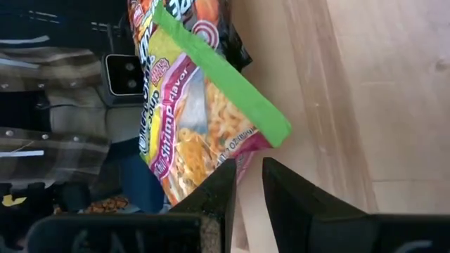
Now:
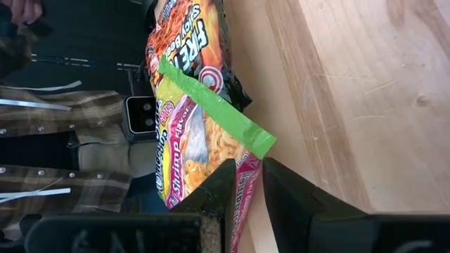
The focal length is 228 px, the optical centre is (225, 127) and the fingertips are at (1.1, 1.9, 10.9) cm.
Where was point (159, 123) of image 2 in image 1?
[150, 82]
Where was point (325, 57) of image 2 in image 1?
[337, 14]
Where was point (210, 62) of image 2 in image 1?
[205, 15]
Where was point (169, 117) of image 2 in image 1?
[162, 77]
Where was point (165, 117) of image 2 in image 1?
[158, 76]
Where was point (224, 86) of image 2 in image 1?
[220, 44]
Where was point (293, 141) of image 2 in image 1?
[292, 108]
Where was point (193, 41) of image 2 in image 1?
out of view
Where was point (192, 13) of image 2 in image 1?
out of view
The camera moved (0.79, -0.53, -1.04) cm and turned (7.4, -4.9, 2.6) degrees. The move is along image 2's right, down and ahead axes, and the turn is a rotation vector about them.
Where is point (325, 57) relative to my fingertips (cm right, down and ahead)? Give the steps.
Match in image 1: (337, 14)
Lens distortion: small
Without the rotation = (337, 14) rotated by (-7.4, 4.9, -2.6) degrees = (351, 39)
Disparity in x = 351 - 325 = 26 px
Pixels from centre = 351 - 225 = 126 px
Depth = (focal length × move right - pixels from centre × move ahead) / disparity = (228 × 0.79 - 126 × (-1.04)) / 26 = (180.12 - (-131.04)) / 26 = 311.16 / 26 = 12.0 cm
Right of the camera = (x - centre x) × depth / focal length = (325 - 225) × 12.0 / 228 = 5.3 cm
Down from the camera = (y - centre y) × depth / focal length = (57 - 127) × 12.0 / 228 = -3.7 cm
From the fingertips = (right, down, depth) - fingertips = (5.3, -3.7, 12.0) - (1.1, 1.9, 10.9) = (4.2, -5.6, 1.1) cm
Between the fingers? no
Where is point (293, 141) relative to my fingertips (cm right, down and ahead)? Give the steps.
Match in image 1: (292, 108)
Lens distortion: small
Without the rotation = (292, 108) rotated by (-7.4, 4.9, -2.6) degrees = (313, 134)
Disparity in x = 313 - 293 = 20 px
Pixels from centre = 313 - 225 = 88 px
Depth = (focal length × move right - pixels from centre × move ahead) / disparity = (228 × 0.79 - 88 × (-1.04)) / 20 = (180.12 - (-91.52)) / 20 = 271.64 / 20 = 13.6 cm
Right of the camera = (x - centre x) × depth / focal length = (293 - 225) × 13.6 / 228 = 4.1 cm
Down from the camera = (y - centre y) × depth / focal length = (141 - 127) × 13.6 / 228 = 0.8 cm
From the fingertips = (right, down, depth) - fingertips = (4.1, 0.8, 13.6) - (1.1, 1.9, 10.9) = (3.0, -1.1, 2.7) cm
Between the fingers? no
